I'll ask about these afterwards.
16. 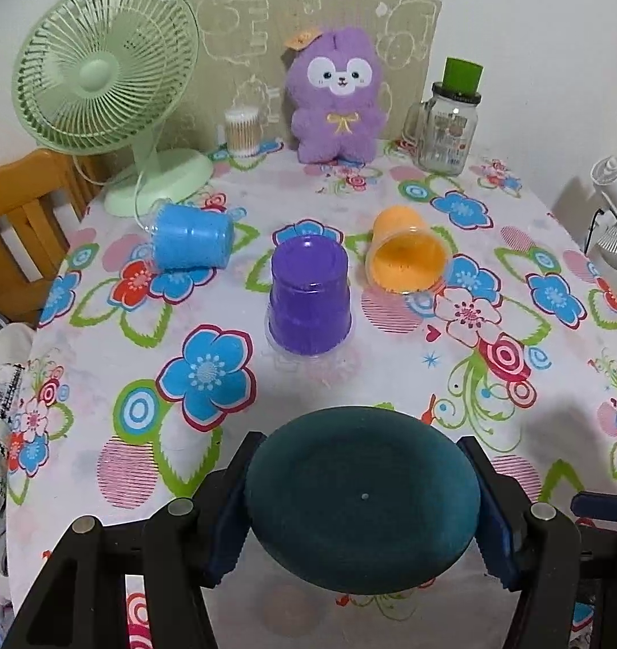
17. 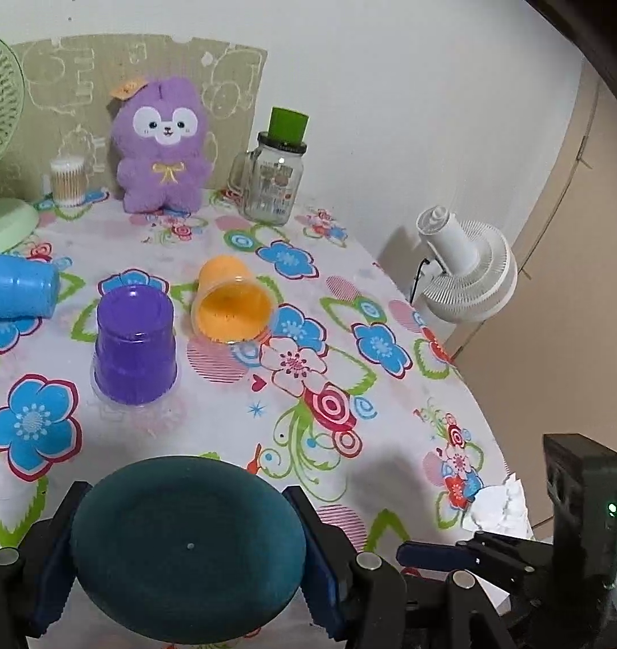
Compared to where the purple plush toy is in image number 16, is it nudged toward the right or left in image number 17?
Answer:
Left
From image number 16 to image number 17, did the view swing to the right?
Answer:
Yes
